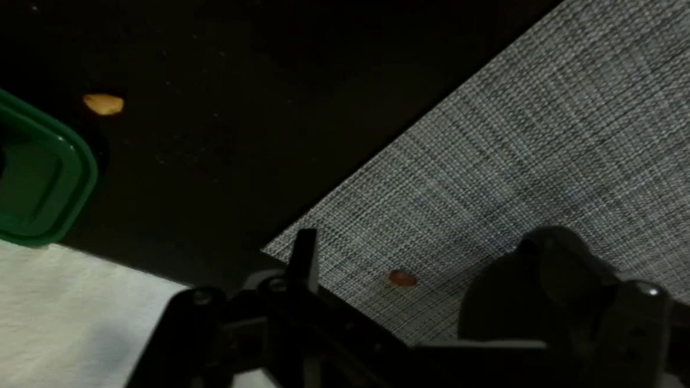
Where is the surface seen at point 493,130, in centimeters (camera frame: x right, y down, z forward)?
(7.1, -3.0, 20.6)

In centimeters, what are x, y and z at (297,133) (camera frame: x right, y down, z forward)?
(-2.3, -2.9, 20.5)

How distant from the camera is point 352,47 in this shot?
18.0cm

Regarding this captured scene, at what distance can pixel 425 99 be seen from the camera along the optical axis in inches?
7.70

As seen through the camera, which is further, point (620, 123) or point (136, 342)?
point (136, 342)

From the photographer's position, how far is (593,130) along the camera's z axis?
0.677 feet

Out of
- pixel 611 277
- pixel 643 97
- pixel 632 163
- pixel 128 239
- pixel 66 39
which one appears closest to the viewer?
pixel 611 277

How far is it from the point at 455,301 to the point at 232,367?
203mm

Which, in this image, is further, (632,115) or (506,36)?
(632,115)

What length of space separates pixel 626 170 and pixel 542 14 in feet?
0.329

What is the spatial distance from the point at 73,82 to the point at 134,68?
0.028 m

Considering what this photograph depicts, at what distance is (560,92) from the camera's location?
0.637ft

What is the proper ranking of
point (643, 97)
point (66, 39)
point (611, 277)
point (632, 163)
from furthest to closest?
1. point (632, 163)
2. point (643, 97)
3. point (66, 39)
4. point (611, 277)

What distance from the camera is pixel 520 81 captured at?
0.626ft

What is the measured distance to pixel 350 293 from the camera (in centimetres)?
27.7

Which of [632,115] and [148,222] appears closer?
[632,115]

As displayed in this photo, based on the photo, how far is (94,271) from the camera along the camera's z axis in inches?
9.96

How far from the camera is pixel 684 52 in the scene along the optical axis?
18.4 centimetres

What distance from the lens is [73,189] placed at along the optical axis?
0.218m

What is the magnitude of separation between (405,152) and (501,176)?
2.09 inches

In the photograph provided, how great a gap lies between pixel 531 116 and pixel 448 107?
0.040 metres

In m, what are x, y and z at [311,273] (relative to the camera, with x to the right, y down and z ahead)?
(-0.010, 0.024, 0.130)
